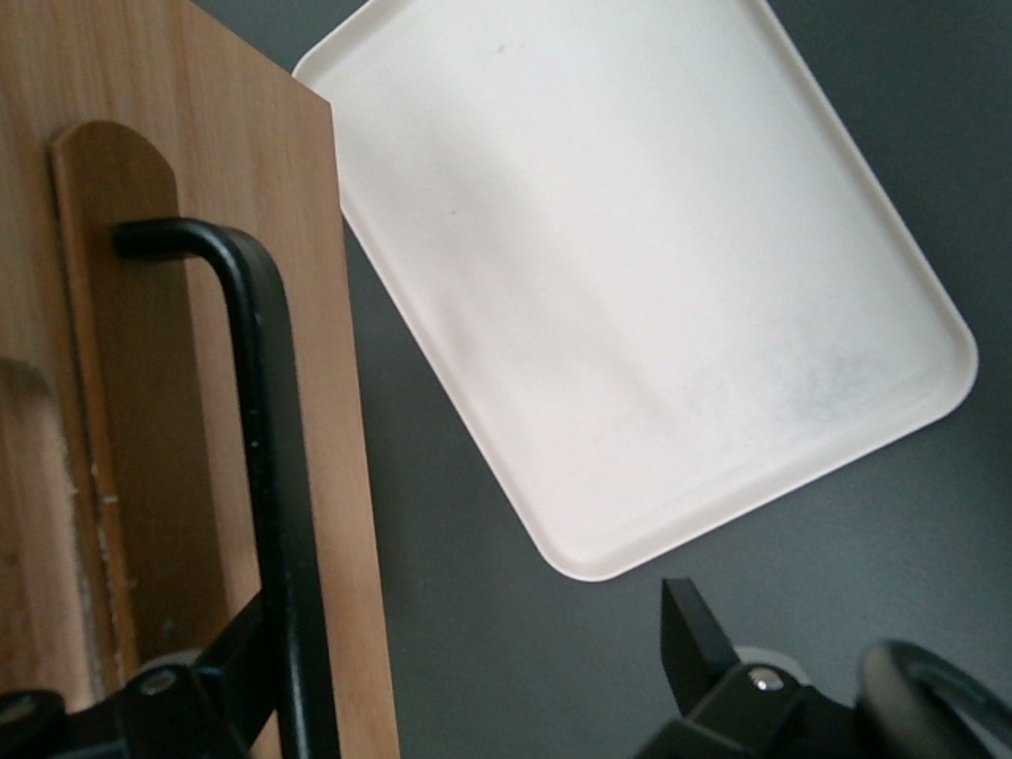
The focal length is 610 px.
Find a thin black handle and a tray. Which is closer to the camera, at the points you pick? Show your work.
Thin black handle: pixel (241, 261), depth ≈ 12.4 cm
Tray: pixel (666, 293), depth ≈ 36.0 cm
Depths: 12.4 < 36.0
Closer: thin black handle
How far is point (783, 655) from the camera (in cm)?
36.7
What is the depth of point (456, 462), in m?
0.40
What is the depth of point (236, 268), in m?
0.12
